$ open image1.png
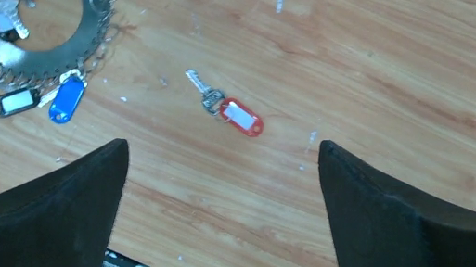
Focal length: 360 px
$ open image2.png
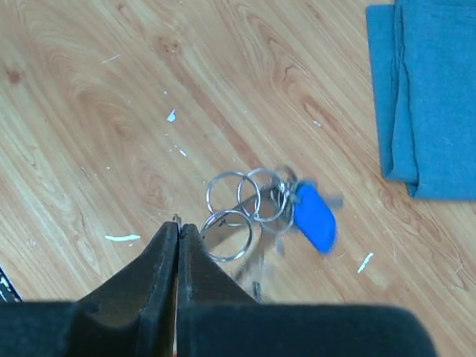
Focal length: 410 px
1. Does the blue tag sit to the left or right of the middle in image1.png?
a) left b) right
a) left
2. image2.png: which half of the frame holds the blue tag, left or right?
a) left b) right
b) right
